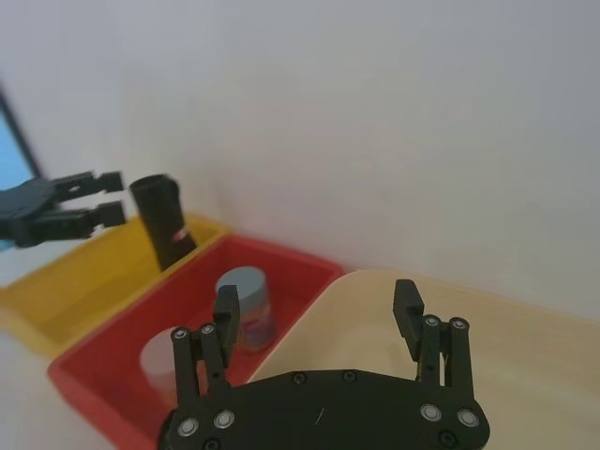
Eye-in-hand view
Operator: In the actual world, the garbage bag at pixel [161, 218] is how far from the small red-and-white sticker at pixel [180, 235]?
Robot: 3.4 cm
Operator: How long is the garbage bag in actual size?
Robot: 10.6 cm
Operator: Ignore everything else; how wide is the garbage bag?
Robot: 4.6 cm
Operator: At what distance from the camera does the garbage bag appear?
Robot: 42.5 cm
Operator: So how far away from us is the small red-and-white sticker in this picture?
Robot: 44.8 cm
